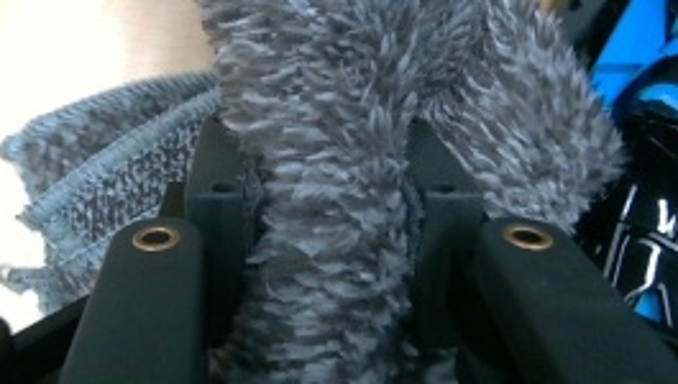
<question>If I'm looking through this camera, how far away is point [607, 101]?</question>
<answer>13.2 cm</answer>
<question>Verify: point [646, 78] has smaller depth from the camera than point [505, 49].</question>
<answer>no</answer>
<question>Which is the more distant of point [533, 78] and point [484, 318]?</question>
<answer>point [533, 78]</answer>
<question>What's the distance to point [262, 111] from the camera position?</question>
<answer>8.7 cm</answer>
